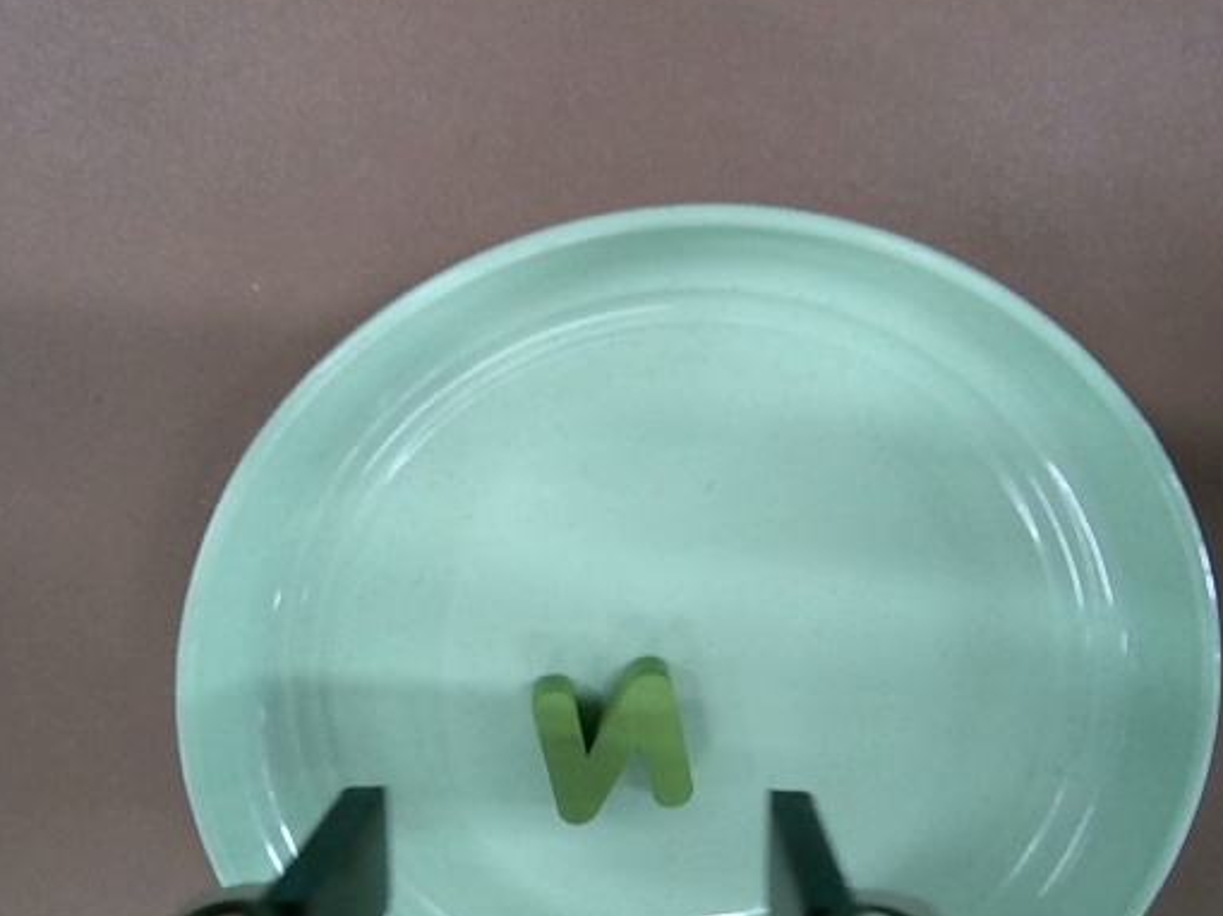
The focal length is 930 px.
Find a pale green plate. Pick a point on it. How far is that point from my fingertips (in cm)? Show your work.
Where the fingertips would meet: at (575, 865), depth ≈ 16.4 cm
Pale green plate: at (766, 449), depth ≈ 18.3 cm
Forward = object depth − fingertip depth = 18.3 − 16.4 = 1.9 cm
Right of the fingertips ≈ 3.6 cm
Down from the fingertips ≈ -7.5 cm
Total distance = √(forward² + right² + down²) = √(1.9² + 3.6² + (-7.5)²) = 8.5 cm
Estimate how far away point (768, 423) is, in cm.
18.2
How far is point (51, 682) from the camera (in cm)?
20.0
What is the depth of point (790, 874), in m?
0.135
